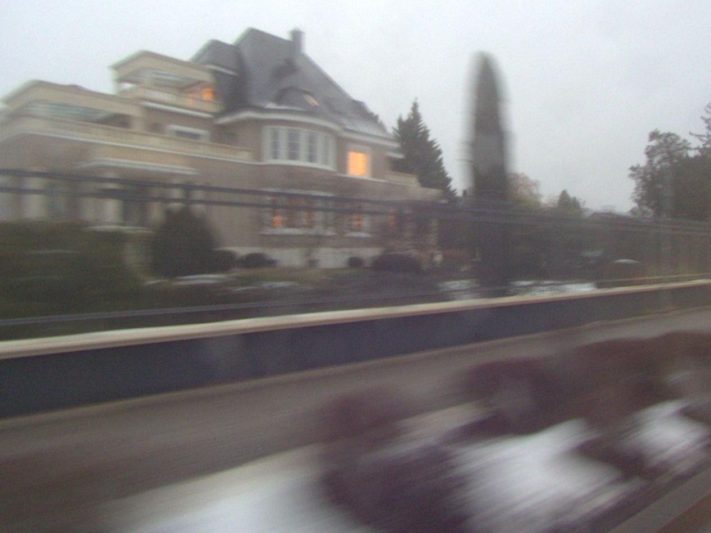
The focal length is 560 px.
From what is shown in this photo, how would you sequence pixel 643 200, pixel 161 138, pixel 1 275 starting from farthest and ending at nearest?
1. pixel 643 200
2. pixel 161 138
3. pixel 1 275

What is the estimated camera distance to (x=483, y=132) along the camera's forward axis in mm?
10274

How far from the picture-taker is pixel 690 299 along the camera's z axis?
13098 mm

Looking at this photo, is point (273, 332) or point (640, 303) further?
point (640, 303)

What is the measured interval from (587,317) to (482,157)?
11.5ft

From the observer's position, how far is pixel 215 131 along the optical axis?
29589 mm

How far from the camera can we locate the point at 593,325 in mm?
9511

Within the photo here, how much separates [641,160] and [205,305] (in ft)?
127

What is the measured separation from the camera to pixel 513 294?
10.4 m

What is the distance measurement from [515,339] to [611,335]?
1.64 meters

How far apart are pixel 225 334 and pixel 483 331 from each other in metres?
4.07

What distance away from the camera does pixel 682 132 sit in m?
35.6

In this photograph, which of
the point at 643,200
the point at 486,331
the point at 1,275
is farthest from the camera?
the point at 643,200

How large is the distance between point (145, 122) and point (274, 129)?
235 inches

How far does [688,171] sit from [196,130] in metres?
29.1

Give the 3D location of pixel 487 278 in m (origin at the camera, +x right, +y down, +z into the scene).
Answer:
(2.52, 0.22, 10.41)

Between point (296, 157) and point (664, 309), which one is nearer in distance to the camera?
point (664, 309)

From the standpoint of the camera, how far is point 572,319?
383 inches

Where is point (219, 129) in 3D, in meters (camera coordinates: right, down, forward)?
(-7.09, -6.94, 29.79)

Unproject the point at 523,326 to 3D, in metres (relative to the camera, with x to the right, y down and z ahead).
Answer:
(2.73, 0.95, 8.85)

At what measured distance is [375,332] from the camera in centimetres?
698

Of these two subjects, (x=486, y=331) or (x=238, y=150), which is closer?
(x=486, y=331)

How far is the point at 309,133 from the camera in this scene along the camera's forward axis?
2924 centimetres
